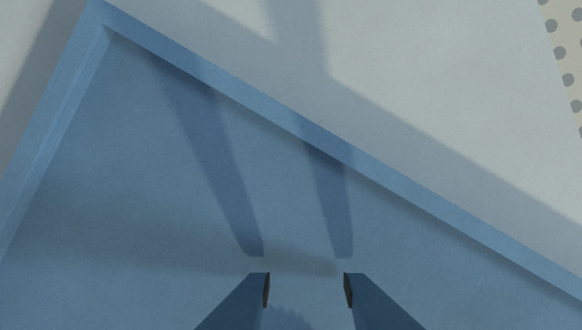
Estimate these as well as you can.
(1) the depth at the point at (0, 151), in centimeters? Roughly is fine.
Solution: 15 cm
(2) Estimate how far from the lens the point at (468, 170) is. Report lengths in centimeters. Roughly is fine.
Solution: 15 cm
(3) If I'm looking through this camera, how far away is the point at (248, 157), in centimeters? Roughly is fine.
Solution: 15 cm
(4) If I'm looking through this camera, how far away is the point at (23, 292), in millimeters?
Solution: 155 mm
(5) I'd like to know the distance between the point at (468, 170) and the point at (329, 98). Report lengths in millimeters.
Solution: 55 mm
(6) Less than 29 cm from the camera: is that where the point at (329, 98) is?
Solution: yep
